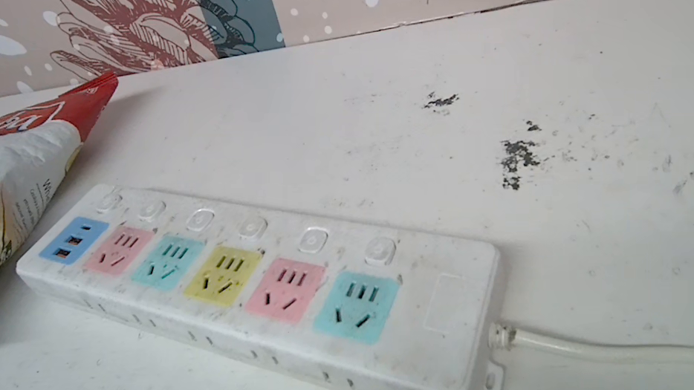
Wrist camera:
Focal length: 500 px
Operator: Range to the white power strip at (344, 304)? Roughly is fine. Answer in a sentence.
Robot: Measured from the camera, the white power strip at (344, 304) is 25 cm away.
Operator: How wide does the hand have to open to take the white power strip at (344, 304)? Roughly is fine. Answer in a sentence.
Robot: The breadth of the white power strip at (344, 304) is about 8 cm.
